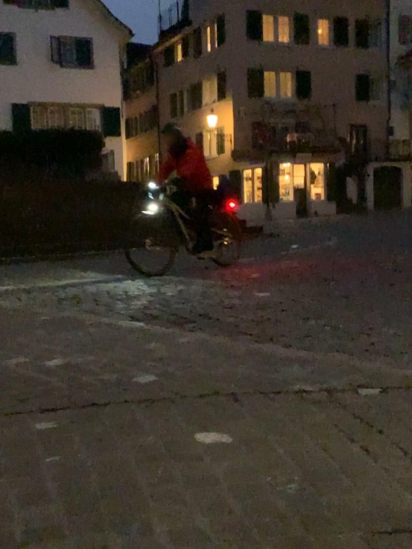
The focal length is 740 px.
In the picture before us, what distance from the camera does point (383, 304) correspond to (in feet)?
15.6

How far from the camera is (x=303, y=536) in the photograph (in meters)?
1.48

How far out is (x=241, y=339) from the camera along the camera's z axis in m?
3.96

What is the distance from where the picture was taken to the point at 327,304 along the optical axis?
191 inches

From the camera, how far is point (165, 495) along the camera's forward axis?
5.60 ft

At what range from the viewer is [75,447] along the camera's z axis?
6.98 feet

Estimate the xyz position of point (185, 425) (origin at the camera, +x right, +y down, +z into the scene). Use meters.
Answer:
(-0.06, 0.48, 2.36)

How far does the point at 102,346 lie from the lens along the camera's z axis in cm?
387

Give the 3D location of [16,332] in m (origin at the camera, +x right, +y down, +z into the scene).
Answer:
(-1.12, 0.35, 4.33)

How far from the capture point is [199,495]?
1709 mm

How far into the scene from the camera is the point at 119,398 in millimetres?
2785

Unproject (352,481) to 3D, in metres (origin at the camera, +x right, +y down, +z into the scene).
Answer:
(0.35, 0.49, 1.78)
